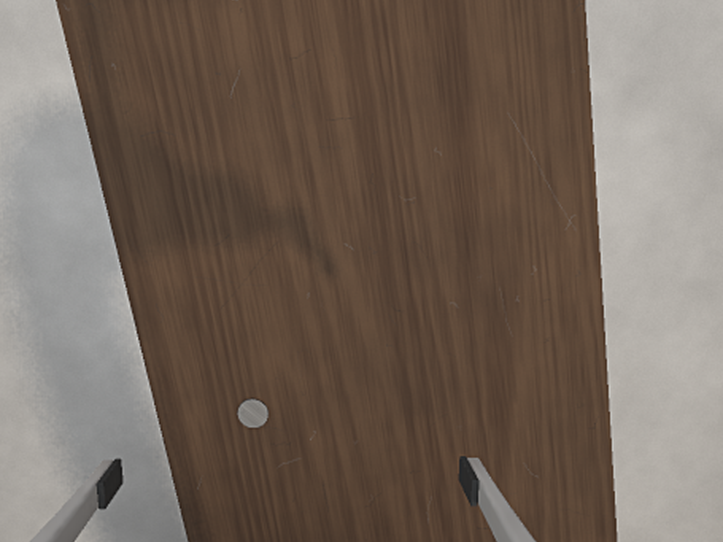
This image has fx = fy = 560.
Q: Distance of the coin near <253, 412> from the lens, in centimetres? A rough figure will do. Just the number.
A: 35
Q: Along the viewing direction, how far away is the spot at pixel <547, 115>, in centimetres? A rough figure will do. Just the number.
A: 33
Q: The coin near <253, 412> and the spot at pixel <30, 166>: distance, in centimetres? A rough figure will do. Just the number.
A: 20
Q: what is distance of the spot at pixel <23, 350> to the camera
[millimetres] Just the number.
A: 337
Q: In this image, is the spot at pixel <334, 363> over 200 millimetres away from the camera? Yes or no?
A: yes
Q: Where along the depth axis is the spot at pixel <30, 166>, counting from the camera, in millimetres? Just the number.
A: 322
